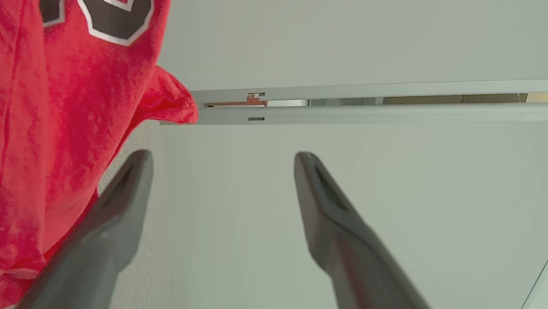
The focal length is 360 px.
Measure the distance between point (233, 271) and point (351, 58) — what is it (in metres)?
0.658

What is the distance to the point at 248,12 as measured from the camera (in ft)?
2.211

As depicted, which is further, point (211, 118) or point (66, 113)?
point (211, 118)

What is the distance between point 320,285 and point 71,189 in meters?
0.986

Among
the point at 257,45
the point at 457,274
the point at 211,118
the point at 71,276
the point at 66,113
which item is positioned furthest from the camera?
the point at 457,274

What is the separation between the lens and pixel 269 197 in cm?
88.8

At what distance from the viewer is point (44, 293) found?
56mm

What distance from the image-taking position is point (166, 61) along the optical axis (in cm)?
69.9

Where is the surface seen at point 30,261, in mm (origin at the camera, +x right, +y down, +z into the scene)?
(-108, 49, 142)

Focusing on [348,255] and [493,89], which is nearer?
[348,255]

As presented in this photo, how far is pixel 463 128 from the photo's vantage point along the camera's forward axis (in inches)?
32.05

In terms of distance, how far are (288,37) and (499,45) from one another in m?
0.398

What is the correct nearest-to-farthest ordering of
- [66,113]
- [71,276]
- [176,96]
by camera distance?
[71,276]
[66,113]
[176,96]

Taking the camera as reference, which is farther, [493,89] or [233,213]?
[233,213]

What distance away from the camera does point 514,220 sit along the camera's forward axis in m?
0.945

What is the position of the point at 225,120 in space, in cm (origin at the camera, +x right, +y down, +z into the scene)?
(-10.8, -7.6, 78.2)

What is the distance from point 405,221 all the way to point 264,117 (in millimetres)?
445

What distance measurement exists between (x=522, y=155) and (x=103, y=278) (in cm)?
97.0

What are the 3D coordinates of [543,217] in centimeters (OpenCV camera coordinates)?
(63.6, 14.9, 94.4)

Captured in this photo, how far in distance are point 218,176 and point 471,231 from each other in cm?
63.9

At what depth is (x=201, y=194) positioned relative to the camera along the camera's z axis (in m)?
0.878

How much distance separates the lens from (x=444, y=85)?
2.517ft

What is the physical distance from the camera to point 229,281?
3.403 feet
